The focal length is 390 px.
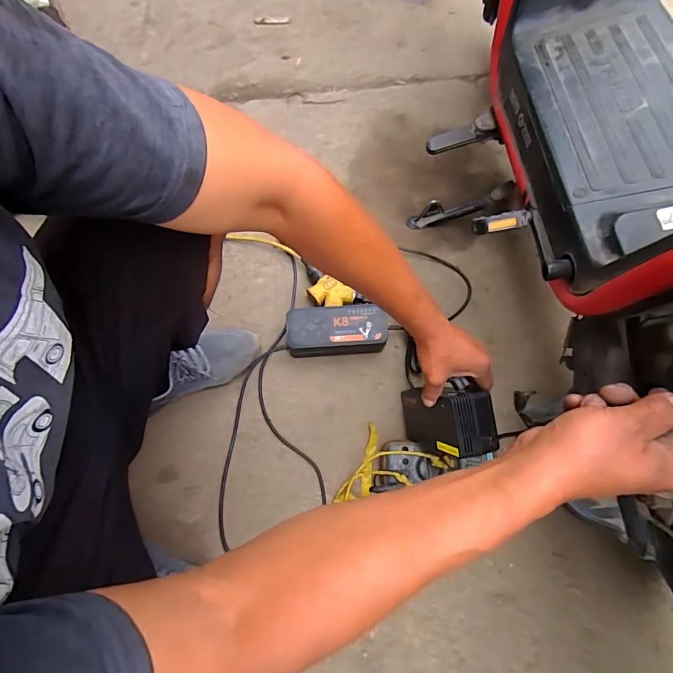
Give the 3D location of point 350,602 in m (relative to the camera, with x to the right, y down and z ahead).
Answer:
(0.009, 0.177, 0.263)

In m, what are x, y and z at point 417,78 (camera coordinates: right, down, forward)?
(0.197, -0.633, 0.950)

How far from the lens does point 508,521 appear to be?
266 mm

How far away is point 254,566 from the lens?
285mm

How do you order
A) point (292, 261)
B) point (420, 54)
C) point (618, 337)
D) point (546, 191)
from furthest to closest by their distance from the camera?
1. point (420, 54)
2. point (292, 261)
3. point (546, 191)
4. point (618, 337)

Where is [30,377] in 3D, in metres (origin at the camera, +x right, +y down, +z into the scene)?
(-0.221, 0.030, 0.282)

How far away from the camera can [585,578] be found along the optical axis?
1.916 ft

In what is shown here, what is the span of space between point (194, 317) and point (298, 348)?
0.893ft

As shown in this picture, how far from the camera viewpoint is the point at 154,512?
61.3cm

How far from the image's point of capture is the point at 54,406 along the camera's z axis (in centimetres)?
30.6

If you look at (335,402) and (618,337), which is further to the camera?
(335,402)

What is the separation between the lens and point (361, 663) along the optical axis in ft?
1.819

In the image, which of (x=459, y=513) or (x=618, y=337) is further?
(x=618, y=337)

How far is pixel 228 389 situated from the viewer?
0.689m

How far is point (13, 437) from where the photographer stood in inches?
10.90

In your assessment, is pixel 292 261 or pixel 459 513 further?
pixel 292 261

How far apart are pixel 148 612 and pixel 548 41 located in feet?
2.699

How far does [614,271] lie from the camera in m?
0.429

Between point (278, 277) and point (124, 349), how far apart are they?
41.1 cm

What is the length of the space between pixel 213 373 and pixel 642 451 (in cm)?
56.4

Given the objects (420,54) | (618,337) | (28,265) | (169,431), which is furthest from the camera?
(420,54)

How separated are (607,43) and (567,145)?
18.7 centimetres

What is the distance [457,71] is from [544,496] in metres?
1.052
